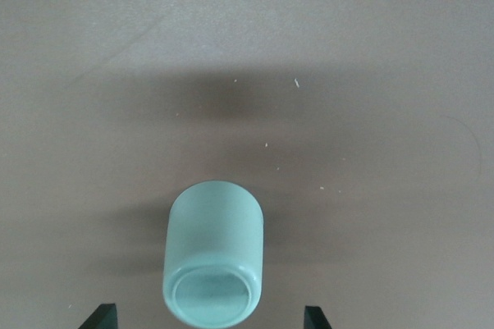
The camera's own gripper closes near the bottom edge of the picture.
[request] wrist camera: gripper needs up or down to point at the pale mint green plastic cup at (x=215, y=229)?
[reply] up
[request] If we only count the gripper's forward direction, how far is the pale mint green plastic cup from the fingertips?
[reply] 3.4 centimetres
